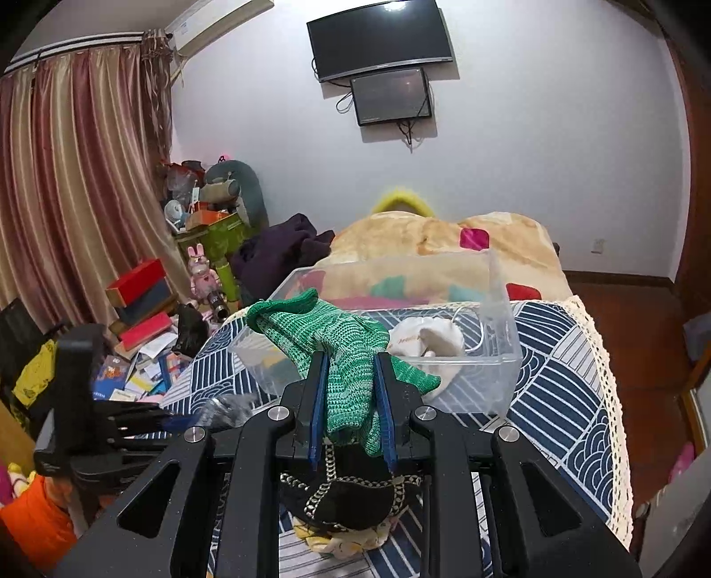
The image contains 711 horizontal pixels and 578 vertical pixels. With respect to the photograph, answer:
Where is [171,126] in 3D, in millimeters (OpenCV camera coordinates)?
(-1404, -1348, 1552)

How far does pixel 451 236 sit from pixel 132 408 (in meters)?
0.746

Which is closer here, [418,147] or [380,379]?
[380,379]

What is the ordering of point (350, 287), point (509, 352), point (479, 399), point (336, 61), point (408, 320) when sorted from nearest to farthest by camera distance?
1. point (509, 352)
2. point (479, 399)
3. point (408, 320)
4. point (350, 287)
5. point (336, 61)

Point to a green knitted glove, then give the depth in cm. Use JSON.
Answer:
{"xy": [338, 352], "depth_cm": 11.6}

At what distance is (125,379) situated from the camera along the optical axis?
0.650 m

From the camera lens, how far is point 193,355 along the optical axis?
2.202 ft

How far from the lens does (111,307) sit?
0.987 m

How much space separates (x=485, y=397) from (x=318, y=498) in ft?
0.445

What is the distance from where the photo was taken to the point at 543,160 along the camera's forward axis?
40.95 inches

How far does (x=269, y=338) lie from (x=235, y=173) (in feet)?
5.763

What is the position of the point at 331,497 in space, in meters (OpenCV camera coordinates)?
(-0.009, 0.118, 0.129)

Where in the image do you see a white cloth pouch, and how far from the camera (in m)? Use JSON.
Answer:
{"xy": [425, 340], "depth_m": 0.222}

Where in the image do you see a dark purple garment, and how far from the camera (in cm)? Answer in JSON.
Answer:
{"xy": [285, 249], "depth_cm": 75.2}

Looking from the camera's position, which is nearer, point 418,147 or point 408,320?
point 408,320

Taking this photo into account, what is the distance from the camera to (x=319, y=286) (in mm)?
365

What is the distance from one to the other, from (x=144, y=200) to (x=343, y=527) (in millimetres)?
1973

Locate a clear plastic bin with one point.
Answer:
(498, 312)

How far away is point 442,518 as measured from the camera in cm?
4.0

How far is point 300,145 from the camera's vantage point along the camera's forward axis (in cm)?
144.6

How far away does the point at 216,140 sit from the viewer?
5.148 ft

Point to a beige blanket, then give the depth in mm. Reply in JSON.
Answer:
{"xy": [445, 235], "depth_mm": 699}
